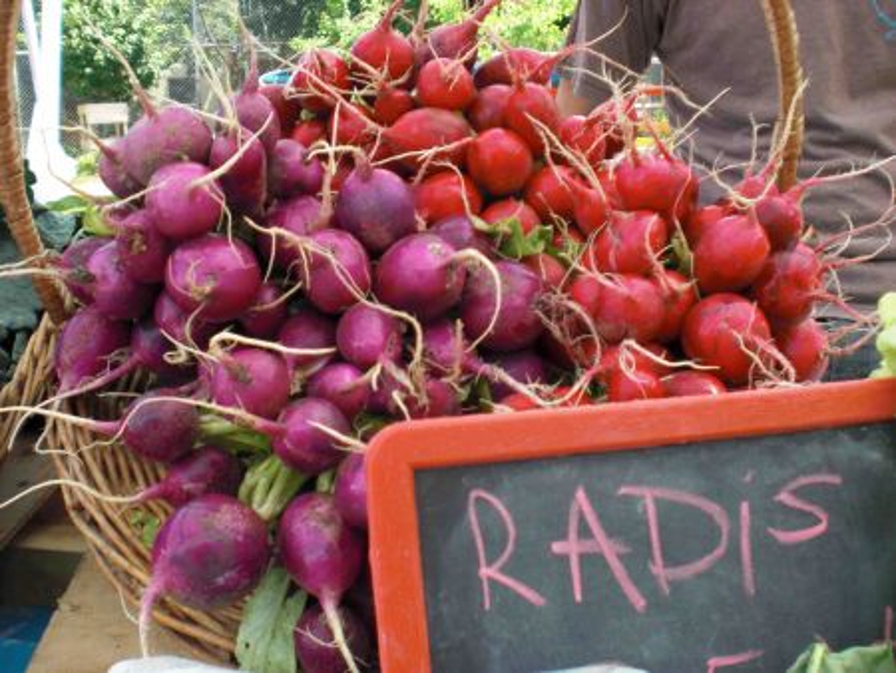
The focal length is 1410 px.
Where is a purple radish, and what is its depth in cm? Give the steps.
Location: (206, 556)
Opposite edges: (140, 620), (253, 510)
Apparent size = √((253 − 140)² + (620 − 510)²) = 158 px
Actual size ≈ 5.0 cm
Depth = focal length × actual size ÷ apparent size = 1410 × 5.0 ÷ 158 = 44.6 cm
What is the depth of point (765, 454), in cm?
40.5
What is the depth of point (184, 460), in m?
0.485
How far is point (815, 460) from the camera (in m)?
0.408
